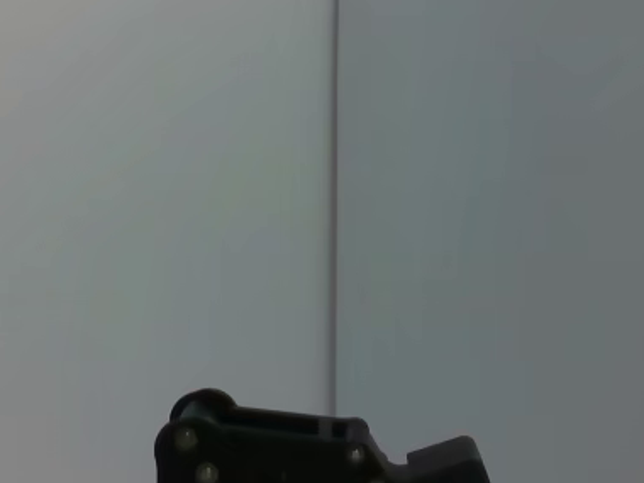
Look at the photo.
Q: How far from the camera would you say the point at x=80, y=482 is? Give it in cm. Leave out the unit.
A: 77.9
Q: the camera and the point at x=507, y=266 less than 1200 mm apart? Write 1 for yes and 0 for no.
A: 1
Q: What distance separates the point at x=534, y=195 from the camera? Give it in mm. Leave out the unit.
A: 732
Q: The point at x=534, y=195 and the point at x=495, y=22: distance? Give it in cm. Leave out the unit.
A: 14.5
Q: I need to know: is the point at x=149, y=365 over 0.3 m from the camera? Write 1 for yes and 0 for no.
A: 1
